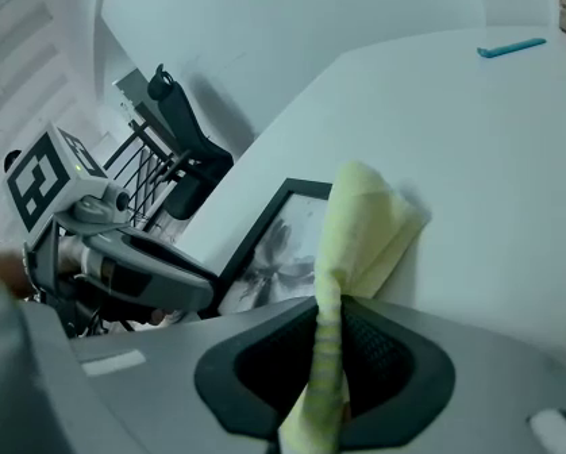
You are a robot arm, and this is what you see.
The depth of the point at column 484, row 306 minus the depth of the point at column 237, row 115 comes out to -50 in.
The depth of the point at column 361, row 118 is 9 in.
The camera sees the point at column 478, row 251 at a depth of 3 in.
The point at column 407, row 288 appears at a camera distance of 4 in.
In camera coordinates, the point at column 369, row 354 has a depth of 3 in.
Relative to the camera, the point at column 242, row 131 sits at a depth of 58 in.
